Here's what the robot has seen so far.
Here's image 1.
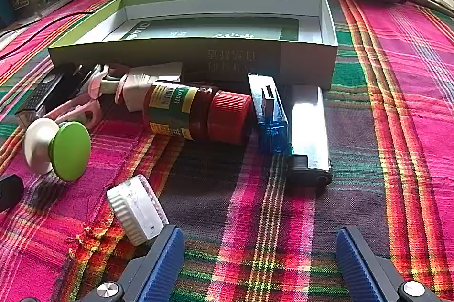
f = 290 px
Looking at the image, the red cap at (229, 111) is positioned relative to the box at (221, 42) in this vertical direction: down.
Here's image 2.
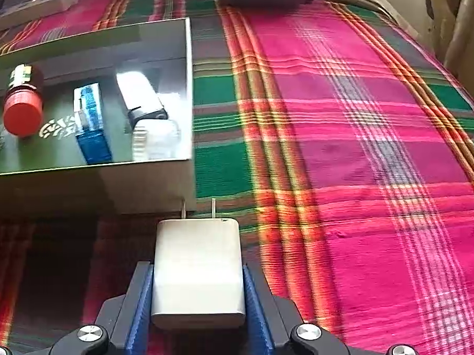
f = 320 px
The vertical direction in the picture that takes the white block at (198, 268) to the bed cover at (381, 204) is up.
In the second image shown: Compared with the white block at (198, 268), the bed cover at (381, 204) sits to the right in the photo.
